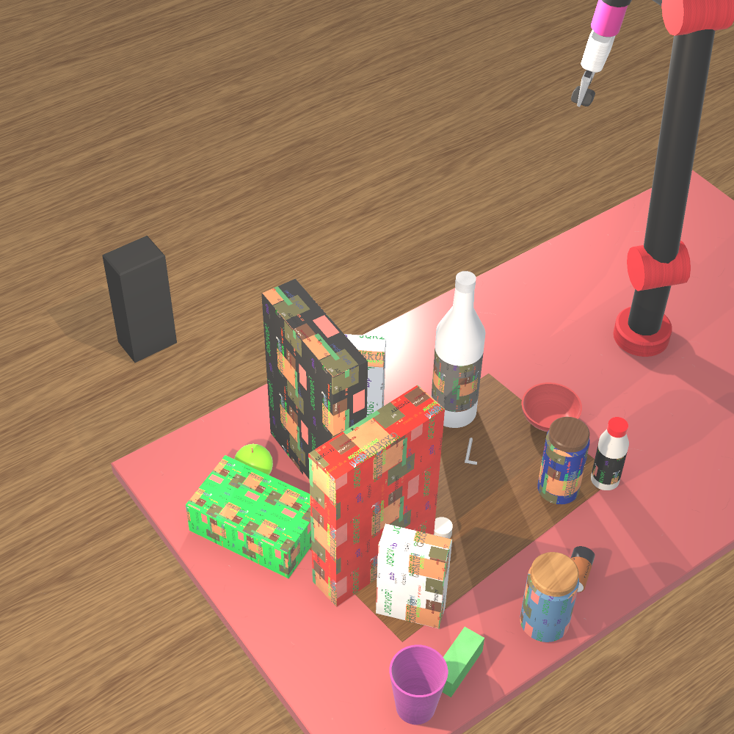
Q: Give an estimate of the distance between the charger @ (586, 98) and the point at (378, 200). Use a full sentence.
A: The estimated distance from the point at (378, 200) to the charger @ (586, 98) is 157 centimetres.
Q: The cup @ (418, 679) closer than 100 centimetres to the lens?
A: no
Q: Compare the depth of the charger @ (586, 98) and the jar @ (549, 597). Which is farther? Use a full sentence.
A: Comparing the jar @ (549, 597) and the charger @ (586, 98), the more distant object is the charger.
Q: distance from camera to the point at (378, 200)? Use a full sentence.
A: From where the picture was taken, the point at (378, 200) is about 387 centimetres away.
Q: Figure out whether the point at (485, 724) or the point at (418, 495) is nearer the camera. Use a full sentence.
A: Between the point at (418, 495) and the point at (485, 724), the one that comes first in depth is the point at (418, 495).
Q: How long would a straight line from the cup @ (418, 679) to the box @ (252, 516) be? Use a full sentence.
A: The Euclidean distance from the cup @ (418, 679) to the box @ (252, 516) measures 34 centimetres.
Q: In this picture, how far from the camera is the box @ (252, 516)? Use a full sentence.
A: Judging by eye, the box @ (252, 516) is 195 centimetres from the camera.
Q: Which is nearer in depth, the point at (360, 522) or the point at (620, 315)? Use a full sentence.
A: Looking at the point at (360, 522) and the point at (620, 315), what sits nearer the lens is the point at (360, 522).
